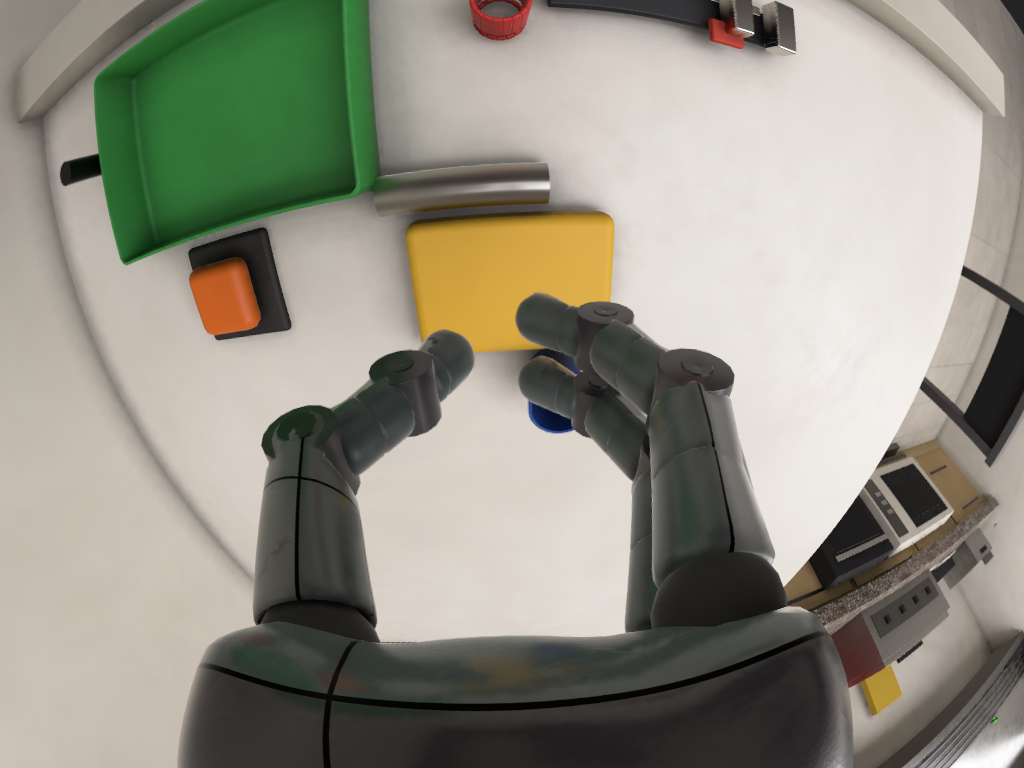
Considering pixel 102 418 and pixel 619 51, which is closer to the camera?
pixel 619 51

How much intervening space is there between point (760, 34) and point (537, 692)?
1.148ft

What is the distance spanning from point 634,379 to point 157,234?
389mm

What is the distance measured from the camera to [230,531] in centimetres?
45.8

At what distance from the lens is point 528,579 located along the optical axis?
522 mm

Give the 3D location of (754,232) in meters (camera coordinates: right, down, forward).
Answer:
(0.198, -0.124, 0.258)

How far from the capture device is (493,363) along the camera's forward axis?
31.8cm

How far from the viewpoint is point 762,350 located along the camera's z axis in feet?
1.052

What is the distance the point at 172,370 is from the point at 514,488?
0.397 m

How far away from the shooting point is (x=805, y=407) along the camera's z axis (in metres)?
0.366

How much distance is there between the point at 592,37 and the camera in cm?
18.1

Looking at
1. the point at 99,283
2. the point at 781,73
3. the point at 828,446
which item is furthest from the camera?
the point at 828,446

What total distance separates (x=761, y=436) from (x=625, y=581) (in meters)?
0.321

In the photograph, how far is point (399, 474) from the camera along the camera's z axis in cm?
38.6

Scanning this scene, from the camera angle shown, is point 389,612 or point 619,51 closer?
point 619,51

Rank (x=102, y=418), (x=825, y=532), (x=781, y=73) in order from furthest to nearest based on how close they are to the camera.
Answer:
(x=825, y=532) > (x=102, y=418) > (x=781, y=73)

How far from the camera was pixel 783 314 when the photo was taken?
0.300 meters

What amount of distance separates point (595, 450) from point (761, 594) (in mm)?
350

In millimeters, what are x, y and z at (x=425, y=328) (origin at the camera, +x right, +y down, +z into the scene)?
(-61, -39, 270)

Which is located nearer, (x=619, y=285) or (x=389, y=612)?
(x=619, y=285)

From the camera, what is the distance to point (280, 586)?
0.047 metres

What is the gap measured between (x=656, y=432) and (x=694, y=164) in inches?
10.10

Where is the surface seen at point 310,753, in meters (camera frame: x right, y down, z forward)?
(-0.017, 0.031, 0.019)
